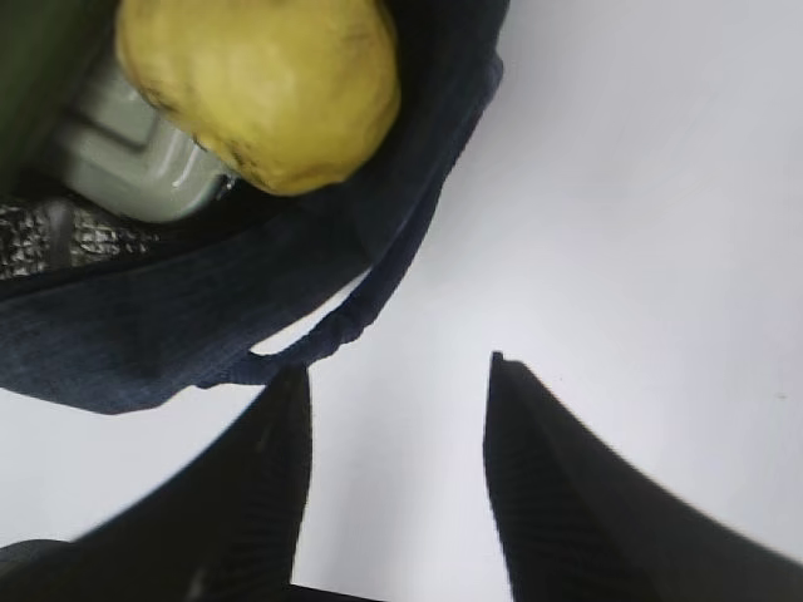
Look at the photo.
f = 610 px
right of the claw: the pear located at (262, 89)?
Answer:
no
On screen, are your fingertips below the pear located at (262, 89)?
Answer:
yes
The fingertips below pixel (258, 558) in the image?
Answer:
no
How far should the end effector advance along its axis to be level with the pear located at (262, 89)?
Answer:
about 53 millimetres
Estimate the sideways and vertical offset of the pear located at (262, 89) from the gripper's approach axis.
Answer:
31 millimetres left, 53 millimetres up
